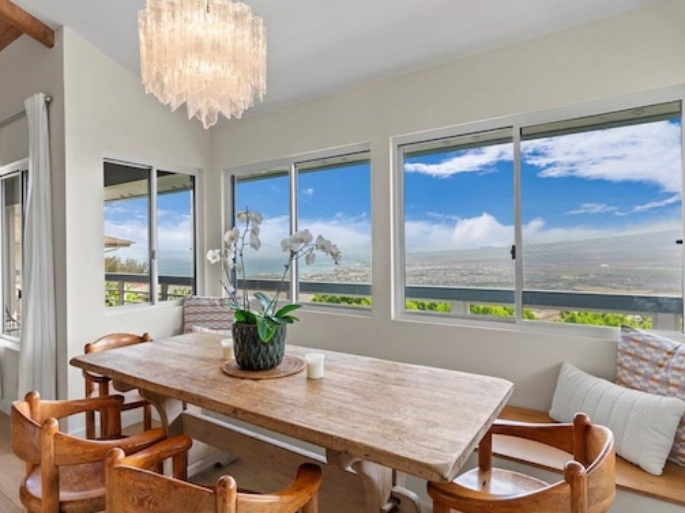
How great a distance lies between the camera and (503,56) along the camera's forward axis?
2.62 metres

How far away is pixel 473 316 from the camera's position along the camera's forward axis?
2.87 meters

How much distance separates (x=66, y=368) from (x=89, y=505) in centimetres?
193

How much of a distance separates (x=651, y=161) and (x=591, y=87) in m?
0.50

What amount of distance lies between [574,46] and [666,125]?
0.64 m

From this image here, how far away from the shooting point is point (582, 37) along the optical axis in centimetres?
239

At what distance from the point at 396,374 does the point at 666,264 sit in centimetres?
161

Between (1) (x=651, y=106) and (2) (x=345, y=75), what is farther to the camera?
(2) (x=345, y=75)

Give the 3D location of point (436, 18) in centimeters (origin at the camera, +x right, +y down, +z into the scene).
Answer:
(54, -138, 247)

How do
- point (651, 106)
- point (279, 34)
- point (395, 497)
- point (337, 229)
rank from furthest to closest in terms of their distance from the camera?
point (337, 229)
point (279, 34)
point (651, 106)
point (395, 497)

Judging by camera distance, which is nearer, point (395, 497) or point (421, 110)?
point (395, 497)

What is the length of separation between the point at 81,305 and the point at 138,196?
105cm

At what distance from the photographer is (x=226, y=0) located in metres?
1.80

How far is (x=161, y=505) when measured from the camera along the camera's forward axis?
99 cm

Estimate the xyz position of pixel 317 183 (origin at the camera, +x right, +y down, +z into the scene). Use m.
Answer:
(-0.22, -0.63, 3.64)

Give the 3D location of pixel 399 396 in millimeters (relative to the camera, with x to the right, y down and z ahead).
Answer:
(202, 502, 1545)

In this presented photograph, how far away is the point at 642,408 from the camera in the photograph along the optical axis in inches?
78.0

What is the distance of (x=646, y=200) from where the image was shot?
234cm

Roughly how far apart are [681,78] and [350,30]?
1.78m

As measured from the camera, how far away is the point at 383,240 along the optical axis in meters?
3.12

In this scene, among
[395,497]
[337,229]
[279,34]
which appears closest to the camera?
[395,497]

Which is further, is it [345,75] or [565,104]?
[345,75]

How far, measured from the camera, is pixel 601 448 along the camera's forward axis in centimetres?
126
